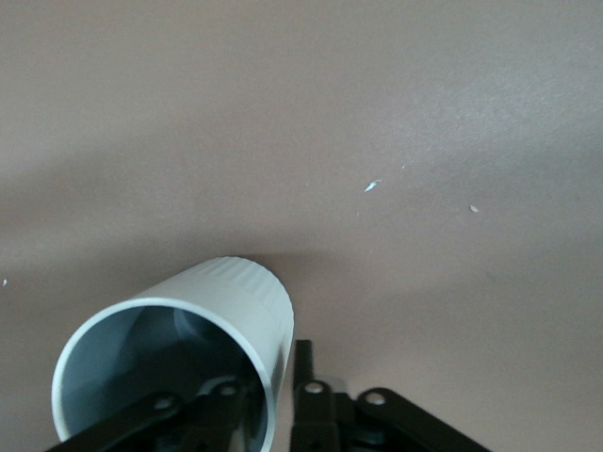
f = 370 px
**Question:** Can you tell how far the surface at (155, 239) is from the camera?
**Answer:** Roughly 0.226 meters

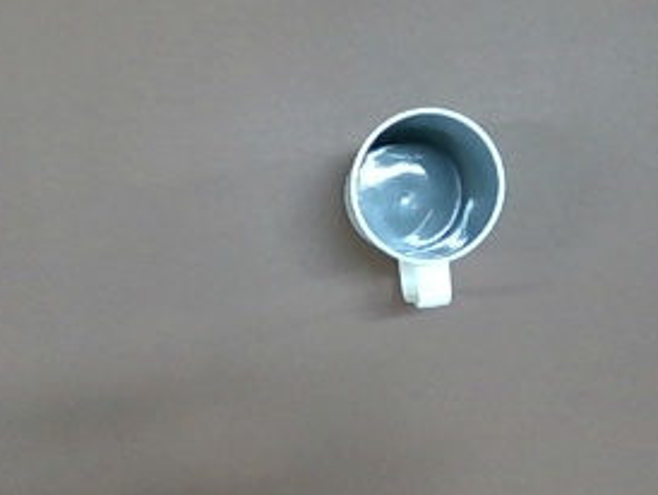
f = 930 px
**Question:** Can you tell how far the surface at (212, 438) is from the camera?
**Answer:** Roughly 0.598 meters

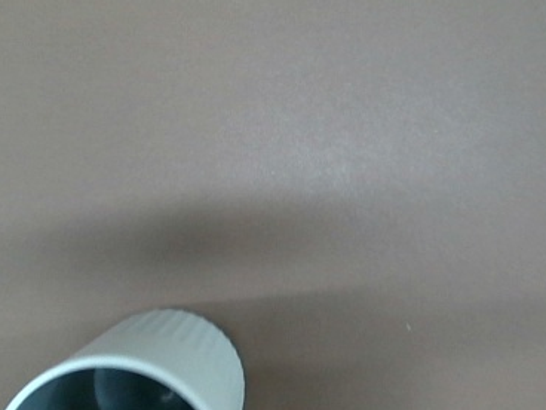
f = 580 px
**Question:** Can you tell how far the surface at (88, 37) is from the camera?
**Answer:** Roughly 0.285 meters

